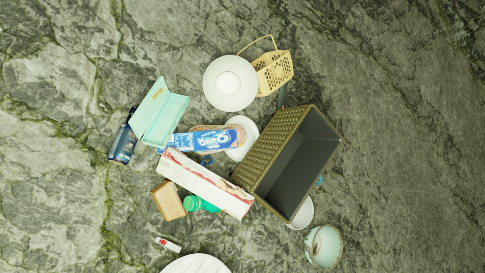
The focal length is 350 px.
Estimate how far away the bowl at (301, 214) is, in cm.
123.3
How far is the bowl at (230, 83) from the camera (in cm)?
105.8
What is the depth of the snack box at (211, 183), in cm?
94.2
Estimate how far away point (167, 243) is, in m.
0.954
